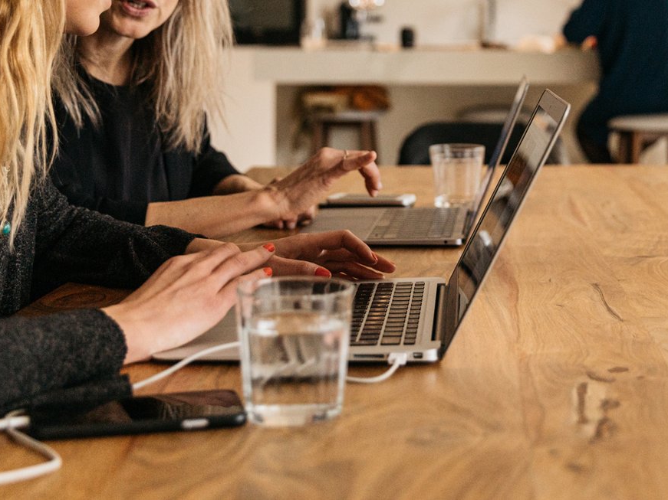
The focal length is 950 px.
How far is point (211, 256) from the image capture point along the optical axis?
3.00 ft

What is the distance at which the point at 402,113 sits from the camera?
19.3 feet

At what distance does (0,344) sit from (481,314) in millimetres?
479

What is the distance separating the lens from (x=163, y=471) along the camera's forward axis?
1.98 ft

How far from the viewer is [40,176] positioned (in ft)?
4.13

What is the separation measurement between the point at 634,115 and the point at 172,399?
13.9ft

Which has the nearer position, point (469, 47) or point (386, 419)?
point (386, 419)

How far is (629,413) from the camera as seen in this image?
2.25 feet

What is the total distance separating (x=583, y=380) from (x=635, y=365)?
2.6 inches

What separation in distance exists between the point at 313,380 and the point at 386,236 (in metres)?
0.76

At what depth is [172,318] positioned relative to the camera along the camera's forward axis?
0.83 metres

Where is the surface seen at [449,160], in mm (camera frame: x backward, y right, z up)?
(-1681, 205, 158)

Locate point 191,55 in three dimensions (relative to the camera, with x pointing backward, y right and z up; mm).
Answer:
(-1882, -281, 384)

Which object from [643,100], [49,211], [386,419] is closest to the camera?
[386,419]

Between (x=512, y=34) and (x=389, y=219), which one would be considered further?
(x=512, y=34)

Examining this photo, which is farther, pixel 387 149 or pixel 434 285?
pixel 387 149

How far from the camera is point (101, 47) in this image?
1.78 meters

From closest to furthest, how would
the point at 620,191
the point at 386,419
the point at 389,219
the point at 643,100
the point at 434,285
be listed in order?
the point at 386,419, the point at 434,285, the point at 389,219, the point at 620,191, the point at 643,100

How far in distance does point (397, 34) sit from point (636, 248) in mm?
4939

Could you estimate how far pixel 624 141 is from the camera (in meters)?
4.60

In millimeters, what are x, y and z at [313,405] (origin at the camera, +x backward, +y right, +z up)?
(-674, -15, -110)

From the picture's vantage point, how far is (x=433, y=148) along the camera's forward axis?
1677 millimetres

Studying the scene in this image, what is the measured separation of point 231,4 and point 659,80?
2.24 meters
